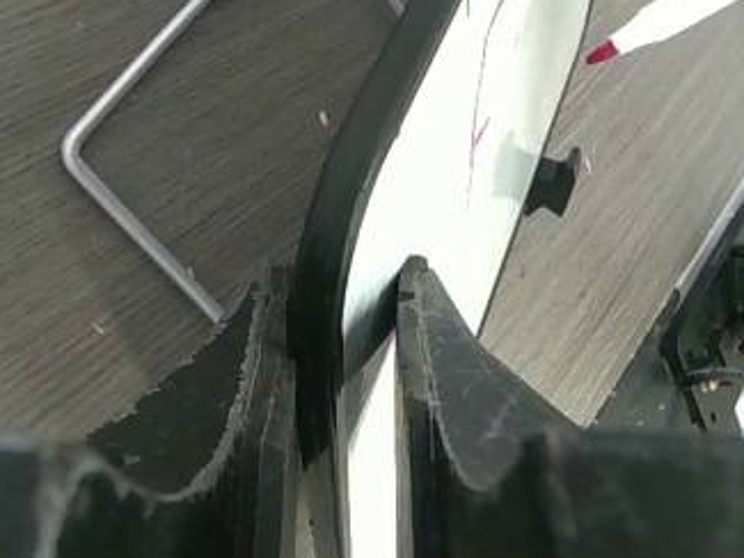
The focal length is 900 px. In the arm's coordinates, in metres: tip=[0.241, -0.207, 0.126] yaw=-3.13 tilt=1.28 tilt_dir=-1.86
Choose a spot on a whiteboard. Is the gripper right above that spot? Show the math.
Whiteboard: at (447, 58)
Where the gripper would land: (25, 338)
Gap right in the picture ≈ -0.006 m (measured parallel to the ground, though from here the point appears right of the landing spot)
Gap up in the picture ≈ 0.030 m
Picture right, in the arm's axes = (cos(yaw), sin(yaw)) = (cos(-3.13), sin(-3.13)) = (-1.000, -0.012)
Picture up, in the arm's axes = (-sin(yaw), cos(yaw)) = (0.012, -1.000)
Move = gap right · picture right + gap up · picture up = -0.006 · (-1.000, -0.012) + 0.030 · (0.012, -1.000) = (0.006, -0.030) m
Target = tip + move = (0.241, -0.207) + (0.006, -0.030) = (0.247, -0.237) m
Length of the move = √(0.006² + (-0.030)²) = 0.031 m
Lined up (within 0.02 m)? 0.031 ≥ 0.02, so no
